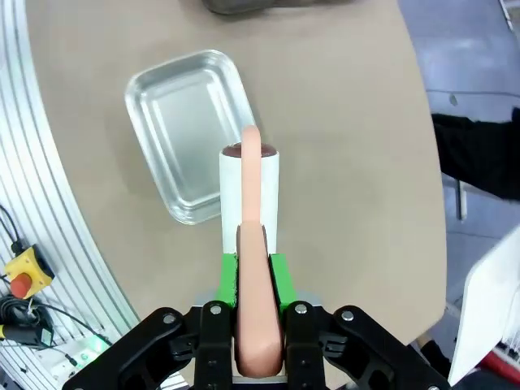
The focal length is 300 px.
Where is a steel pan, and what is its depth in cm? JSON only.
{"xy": [191, 131], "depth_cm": 36.6}
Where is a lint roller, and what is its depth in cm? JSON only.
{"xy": [249, 196], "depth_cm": 18.3}
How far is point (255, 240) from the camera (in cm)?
16.5
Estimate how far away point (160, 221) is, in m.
0.378
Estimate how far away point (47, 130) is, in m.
0.422
